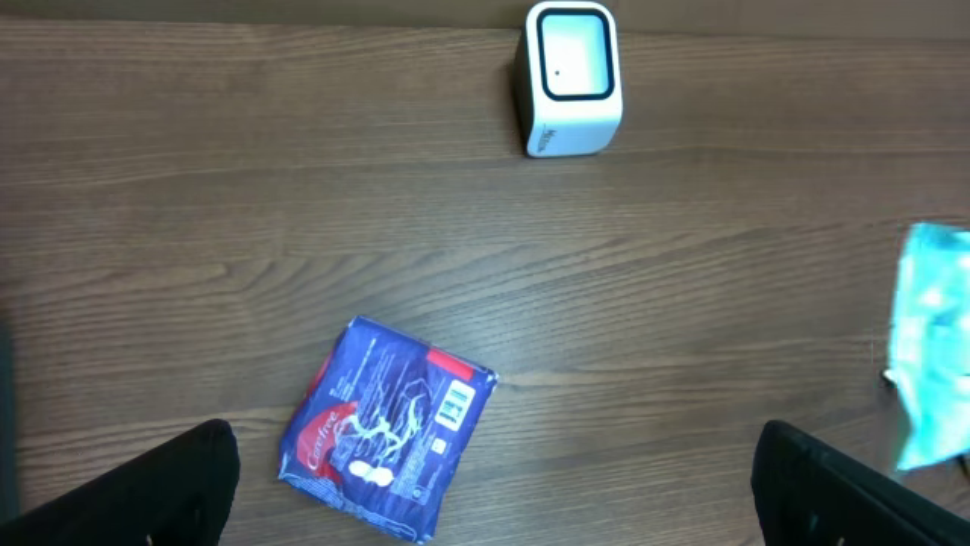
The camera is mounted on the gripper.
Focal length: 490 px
If the image were flipped left-to-right, on which side of the purple packet at (385,417) would the white barcode scanner be, right or left?
left

To carry the purple packet at (385,417) over to the white barcode scanner, should the arm head toward the right side of the frame?
yes

